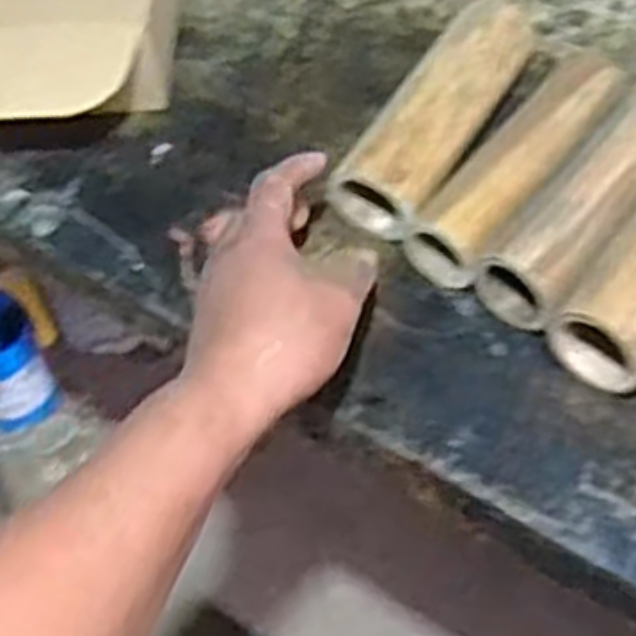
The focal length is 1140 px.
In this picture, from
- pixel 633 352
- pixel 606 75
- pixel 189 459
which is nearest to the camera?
pixel 189 459

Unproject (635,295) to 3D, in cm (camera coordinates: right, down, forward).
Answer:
(16.0, -1.1, 57.1)

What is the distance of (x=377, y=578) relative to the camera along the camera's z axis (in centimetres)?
112.2

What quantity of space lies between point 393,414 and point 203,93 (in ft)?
0.922

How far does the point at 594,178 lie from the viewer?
633mm

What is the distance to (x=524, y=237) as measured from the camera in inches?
24.03

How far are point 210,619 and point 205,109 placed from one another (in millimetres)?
587

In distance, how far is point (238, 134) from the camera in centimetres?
74.9

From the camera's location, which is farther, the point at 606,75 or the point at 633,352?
the point at 606,75

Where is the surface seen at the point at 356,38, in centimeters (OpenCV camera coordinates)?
(2.7, -20.0, 79.6)

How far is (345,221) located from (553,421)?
0.179 m

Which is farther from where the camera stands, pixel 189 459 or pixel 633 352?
pixel 633 352

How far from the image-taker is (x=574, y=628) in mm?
1063

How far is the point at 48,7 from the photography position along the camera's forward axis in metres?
0.726

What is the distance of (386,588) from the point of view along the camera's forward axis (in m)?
1.119

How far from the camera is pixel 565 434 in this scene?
0.591 meters

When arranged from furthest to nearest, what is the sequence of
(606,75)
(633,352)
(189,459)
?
(606,75)
(633,352)
(189,459)

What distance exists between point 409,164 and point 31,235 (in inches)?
9.47

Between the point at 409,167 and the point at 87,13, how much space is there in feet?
0.794

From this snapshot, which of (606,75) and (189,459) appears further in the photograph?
(606,75)

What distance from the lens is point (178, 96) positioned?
766 mm

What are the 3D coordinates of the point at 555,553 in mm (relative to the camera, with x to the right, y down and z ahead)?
(115, 112, 567)

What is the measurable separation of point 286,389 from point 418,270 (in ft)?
0.529
